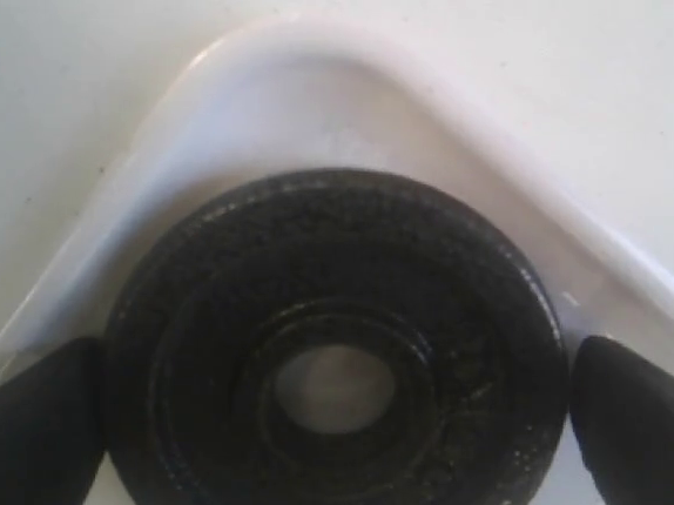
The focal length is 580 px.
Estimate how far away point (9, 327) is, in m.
0.11
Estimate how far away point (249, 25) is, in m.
0.10
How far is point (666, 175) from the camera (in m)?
0.12
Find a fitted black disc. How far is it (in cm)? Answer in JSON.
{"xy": [301, 263], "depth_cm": 9.7}
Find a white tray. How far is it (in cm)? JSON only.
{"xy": [280, 96], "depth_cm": 10.5}
